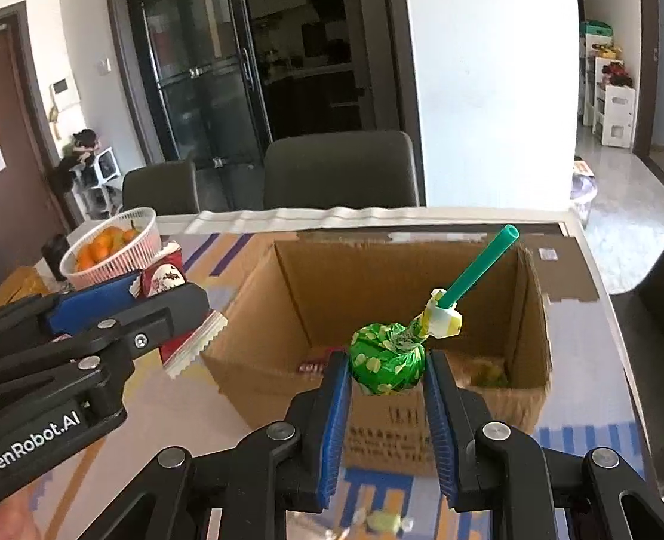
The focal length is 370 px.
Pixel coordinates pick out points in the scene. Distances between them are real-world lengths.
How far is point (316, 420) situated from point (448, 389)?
0.036m

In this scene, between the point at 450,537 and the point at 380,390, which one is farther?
the point at 450,537

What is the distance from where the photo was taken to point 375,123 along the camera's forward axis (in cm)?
156.3

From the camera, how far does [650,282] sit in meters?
0.558

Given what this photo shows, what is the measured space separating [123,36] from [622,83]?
380.7 centimetres

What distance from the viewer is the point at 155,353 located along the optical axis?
47.8 centimetres

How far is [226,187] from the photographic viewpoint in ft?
6.416

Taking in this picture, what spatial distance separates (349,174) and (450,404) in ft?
2.432

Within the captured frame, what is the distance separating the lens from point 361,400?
0.206 meters

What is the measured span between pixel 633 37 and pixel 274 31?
3.460 meters

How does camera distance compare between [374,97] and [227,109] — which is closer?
[374,97]

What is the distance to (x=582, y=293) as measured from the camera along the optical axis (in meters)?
0.396

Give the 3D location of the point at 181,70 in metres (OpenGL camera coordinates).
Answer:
(-0.818, 1.009, -1.591)

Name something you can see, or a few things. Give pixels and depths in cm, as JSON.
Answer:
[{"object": "green-wrapped lollipop", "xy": [388, 356], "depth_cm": 10.9}, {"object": "small pale candy", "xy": [385, 521], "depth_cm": 24.5}]

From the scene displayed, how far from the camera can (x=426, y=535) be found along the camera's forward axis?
0.233 metres

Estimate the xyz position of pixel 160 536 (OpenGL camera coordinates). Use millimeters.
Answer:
(-33, -47, -48)

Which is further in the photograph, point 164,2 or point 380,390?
point 164,2

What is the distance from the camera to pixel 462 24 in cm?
98.0
